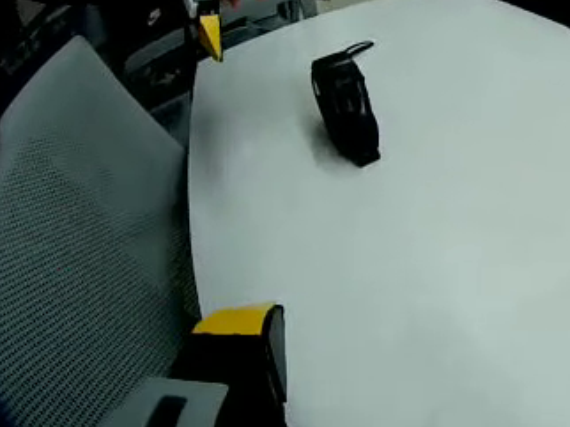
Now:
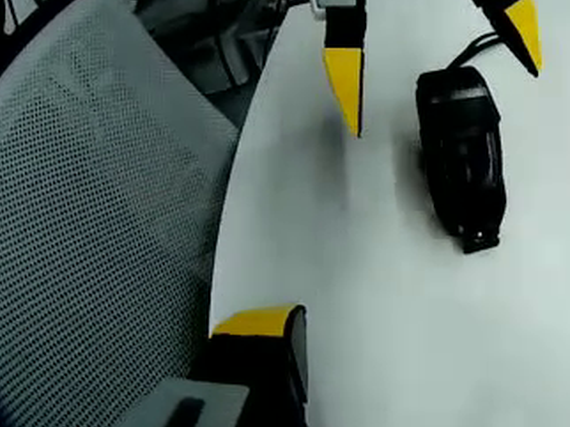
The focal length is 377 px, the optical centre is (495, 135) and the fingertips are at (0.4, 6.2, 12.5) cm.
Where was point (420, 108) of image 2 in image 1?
[314, 81]
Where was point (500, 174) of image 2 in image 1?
[370, 110]
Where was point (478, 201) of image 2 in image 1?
[360, 126]
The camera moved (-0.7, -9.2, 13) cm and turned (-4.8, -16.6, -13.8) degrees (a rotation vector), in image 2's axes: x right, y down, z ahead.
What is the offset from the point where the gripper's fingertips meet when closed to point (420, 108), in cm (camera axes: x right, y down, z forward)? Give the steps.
In image 1: (314, 81)
Lens distortion: too large to triangulate
Depth ≈ 21.5 cm
Right of the camera = (x − centre x) × depth ÷ focal length = (420 − 495) × 21.5 ÷ 377 = -4.3 cm
Down from the camera = (y − centre y) × depth ÷ focal length = (108 − 135) × 21.5 ÷ 377 = -1.5 cm
From the fingertips = (right, down, depth) − fingertips = (-4.3, -1.5, 21.5) − (0.4, 6.2, 12.5) = (-4.7, -7.7, 9.0) cm
Would closing now pinch that exact spot? no
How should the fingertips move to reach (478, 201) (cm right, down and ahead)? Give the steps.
In image 1: (360, 126)
Lens distortion: small
With the camera's turn undone = (360, 126) rotated by (4.8, 16.6, 13.8) degrees = (482, 78)
Shift in y = 78 − 201 = -123 px
Pixels from centre = 78 − 135 = -57 px
Depth = (focal length × move down − pixels from centre × move ahead) ÷ shift = (377 × (-9.2) − (-57) × 13) ÷ (-123) = (-3468.4 − (-741)) ÷ (-123) = -2727.4 ÷ (-123) = 22.2 cm
Right of the camera = (x − centre x) × depth ÷ focal length = (478 − 495) × 22.2 ÷ 377 = -1.0 cm
Down from the camera = (y − centre y) × depth ÷ focal length = (201 − 135) × 22.2 ÷ 377 = 3.9 cm
From the fingertips = (right, down, depth) − fingertips = (-1.0, 3.9, 22.2) − (0.4, 6.2, 12.5) = (-1.4, -2.3, 9.7) cm
Would closing now pinch that exact spot? no
